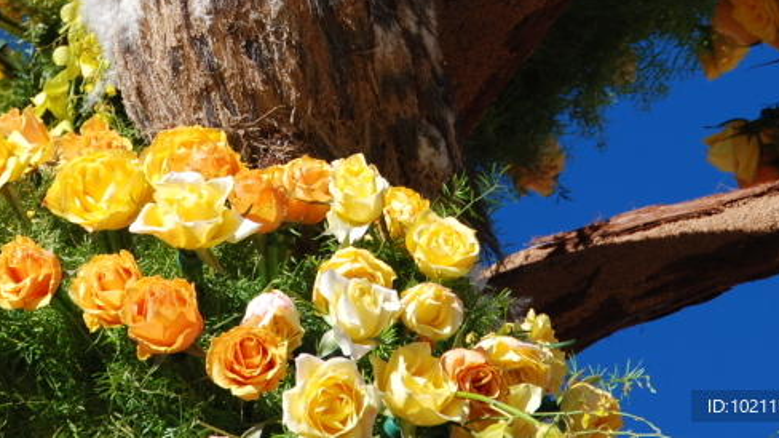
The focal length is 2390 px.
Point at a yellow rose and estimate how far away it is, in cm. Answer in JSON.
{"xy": [192, 213], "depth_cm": 139.4}
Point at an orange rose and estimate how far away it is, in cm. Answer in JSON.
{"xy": [190, 154], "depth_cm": 143.7}
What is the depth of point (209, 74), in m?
1.512
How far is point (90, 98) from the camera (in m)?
1.669
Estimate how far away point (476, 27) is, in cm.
171.8
